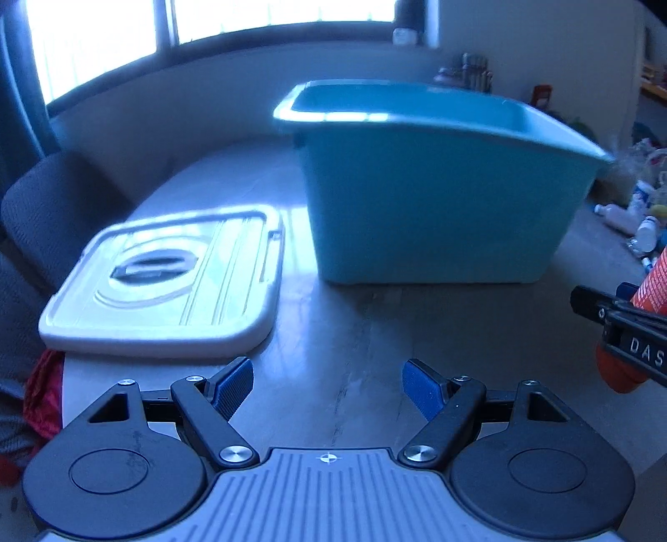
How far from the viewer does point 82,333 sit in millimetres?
246

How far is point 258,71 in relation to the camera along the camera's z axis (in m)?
0.606

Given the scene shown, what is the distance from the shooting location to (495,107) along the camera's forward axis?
0.329 meters

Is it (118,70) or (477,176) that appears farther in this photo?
(118,70)

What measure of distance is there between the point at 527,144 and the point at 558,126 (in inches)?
6.32

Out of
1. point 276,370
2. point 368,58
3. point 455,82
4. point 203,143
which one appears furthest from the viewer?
point 203,143

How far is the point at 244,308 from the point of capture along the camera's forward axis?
0.275 m

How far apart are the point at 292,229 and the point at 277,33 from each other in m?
0.679

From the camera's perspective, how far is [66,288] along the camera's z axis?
30.4cm

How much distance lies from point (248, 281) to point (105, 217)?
2.367 ft

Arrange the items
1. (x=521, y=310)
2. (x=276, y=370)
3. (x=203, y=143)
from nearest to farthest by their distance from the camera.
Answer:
(x=276, y=370)
(x=521, y=310)
(x=203, y=143)

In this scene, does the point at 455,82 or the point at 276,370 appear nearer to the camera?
the point at 276,370

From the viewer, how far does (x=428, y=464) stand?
0.185ft

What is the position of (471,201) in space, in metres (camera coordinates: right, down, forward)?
(0.113, -0.069, 0.224)

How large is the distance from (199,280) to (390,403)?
223 mm

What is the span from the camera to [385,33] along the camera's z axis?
637 mm

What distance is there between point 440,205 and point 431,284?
0.335ft

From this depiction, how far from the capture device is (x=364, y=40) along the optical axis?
2.143 feet

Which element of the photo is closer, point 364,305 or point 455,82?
point 364,305

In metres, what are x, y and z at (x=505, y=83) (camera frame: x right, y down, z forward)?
(0.458, -0.536, 0.588)

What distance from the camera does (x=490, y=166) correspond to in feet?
0.644

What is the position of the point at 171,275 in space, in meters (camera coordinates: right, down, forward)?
(-0.176, -0.013, 0.315)

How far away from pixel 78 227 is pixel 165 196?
376mm
